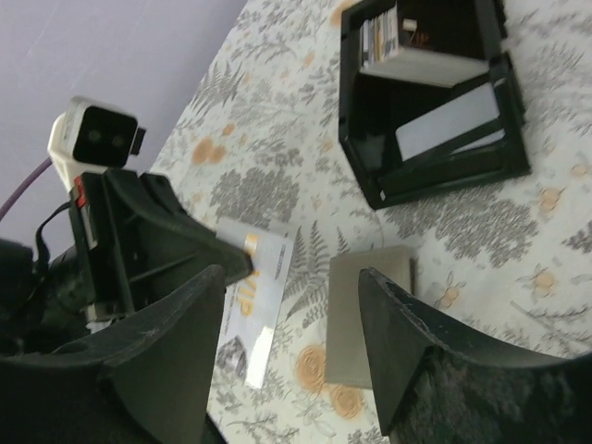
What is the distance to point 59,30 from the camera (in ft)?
1.836

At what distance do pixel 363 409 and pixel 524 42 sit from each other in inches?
12.73

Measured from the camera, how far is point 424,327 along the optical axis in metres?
0.087

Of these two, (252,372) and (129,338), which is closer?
(129,338)

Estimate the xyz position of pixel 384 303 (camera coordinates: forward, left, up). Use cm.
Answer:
(10.9, -2.4, -2.2)

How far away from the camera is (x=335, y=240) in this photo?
37.9 centimetres

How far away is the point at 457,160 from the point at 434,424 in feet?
0.798

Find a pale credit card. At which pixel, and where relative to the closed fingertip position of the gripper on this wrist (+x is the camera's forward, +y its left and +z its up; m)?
[258,294], offset (0.068, 0.019, -0.020)

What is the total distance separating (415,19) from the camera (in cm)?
32.7

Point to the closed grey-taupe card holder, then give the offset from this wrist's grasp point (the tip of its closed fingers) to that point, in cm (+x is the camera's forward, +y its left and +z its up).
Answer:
[345, 319], offset (17.3, -4.2, -5.9)

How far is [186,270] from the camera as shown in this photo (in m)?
0.236

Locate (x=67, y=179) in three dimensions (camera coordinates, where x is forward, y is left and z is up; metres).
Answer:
(0.269, 0.155, 0.028)

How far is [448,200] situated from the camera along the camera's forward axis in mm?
323

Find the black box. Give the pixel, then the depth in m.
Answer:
(360, 111), 0.331 m

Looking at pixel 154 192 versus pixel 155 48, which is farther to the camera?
pixel 155 48

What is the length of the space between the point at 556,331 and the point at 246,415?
26.9 centimetres

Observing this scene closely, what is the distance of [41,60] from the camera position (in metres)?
0.559

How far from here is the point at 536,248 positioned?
0.272 meters

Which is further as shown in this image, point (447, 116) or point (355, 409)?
point (447, 116)

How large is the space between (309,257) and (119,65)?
0.463 metres
